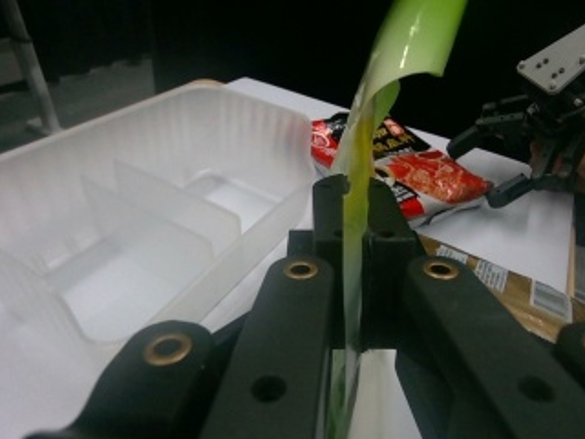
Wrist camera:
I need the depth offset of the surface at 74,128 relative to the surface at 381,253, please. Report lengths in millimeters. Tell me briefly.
The surface at 74,128 is 221mm farther back.
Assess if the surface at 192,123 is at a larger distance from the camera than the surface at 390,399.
Yes
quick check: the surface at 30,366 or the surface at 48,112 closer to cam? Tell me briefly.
the surface at 30,366
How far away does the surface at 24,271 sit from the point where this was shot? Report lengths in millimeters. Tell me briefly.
Looks like 209mm.
